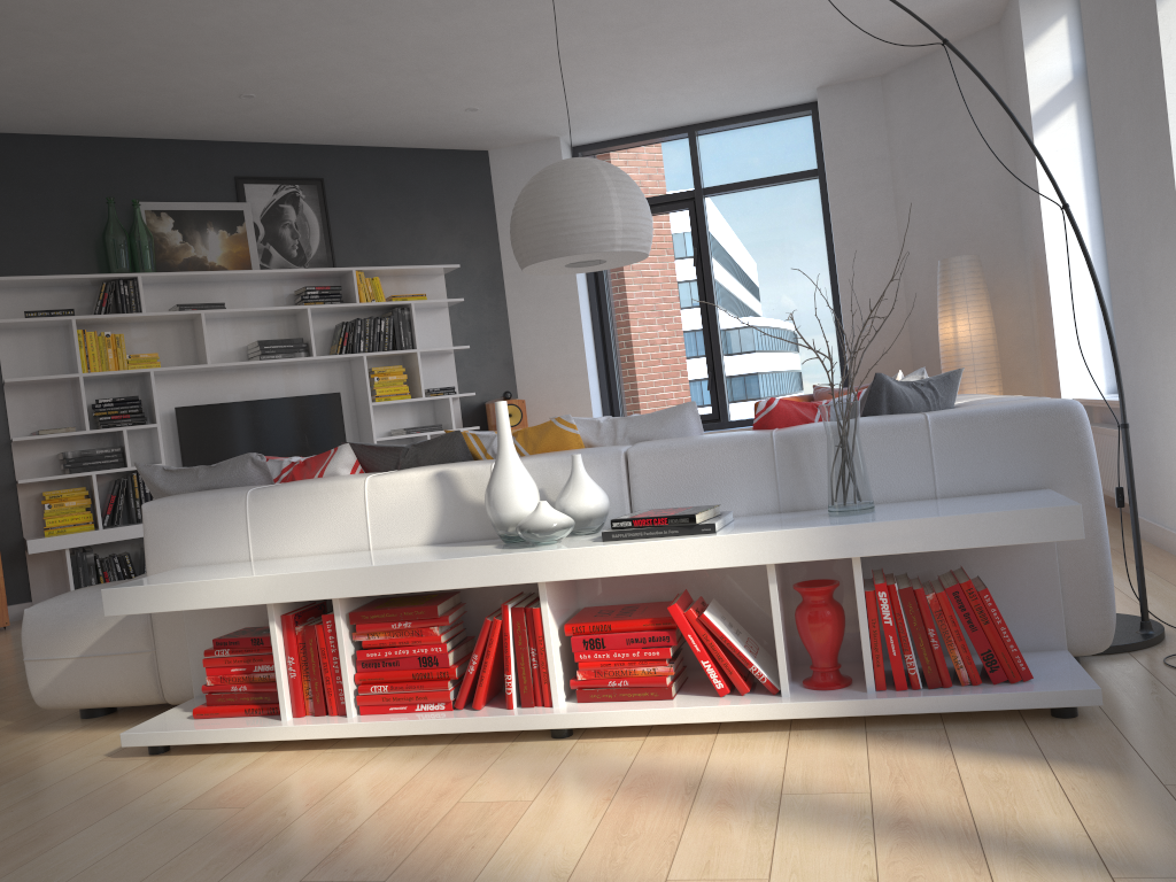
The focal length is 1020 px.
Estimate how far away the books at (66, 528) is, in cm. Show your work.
Endpoints: (46, 531), (94, 524)
Actual span ≈ 30.0 cm
Apparent span = √((94 − 46)² + (531 − 524)²) = 49 px
Distance from the camera = focal length × actual span / apparent span = 1020 × 30.0 / 49 = 624.5 cm
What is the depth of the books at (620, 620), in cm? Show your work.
Endpoints: (563, 626), (673, 619)
Actual span ≈ 30.0 cm
Apparent span = √((673 − 563)² + (626 − 619)²) = 110 px
Distance from the camera = focal length × actual span / apparent span = 1020 × 30.0 / 110 = 278.2 cm
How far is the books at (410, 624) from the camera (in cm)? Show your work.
Endpoints: (355, 634), (465, 611)
Actual span ≈ 31.8 cm
Apparent span = √((465 − 355)² + (634 − 611)²) = 112 px
Distance from the camera = focal length × actual span / apparent span = 1020 × 31.8 / 112 = 289.6 cm
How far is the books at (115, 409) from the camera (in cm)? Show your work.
Endpoints: (93, 411), (142, 408)
Actual span ≈ 31.0 cm
Apparent span = √((142 − 93)² + (411 − 408)²) = 49 px
Distance from the camera = focal length × actual span / apparent span = 1020 × 31.0 / 49 = 645.3 cm
